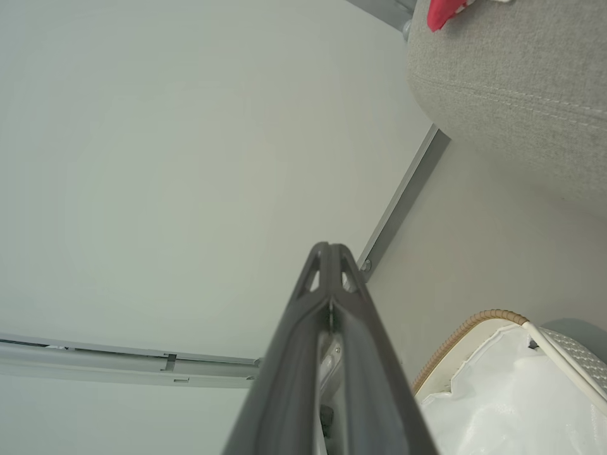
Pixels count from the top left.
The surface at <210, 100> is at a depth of 624 mm.
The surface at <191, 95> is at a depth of 616 mm.
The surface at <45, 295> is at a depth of 767 mm.
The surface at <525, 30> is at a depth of 196 mm.
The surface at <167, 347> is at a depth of 909 mm.
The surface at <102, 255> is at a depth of 741 mm.
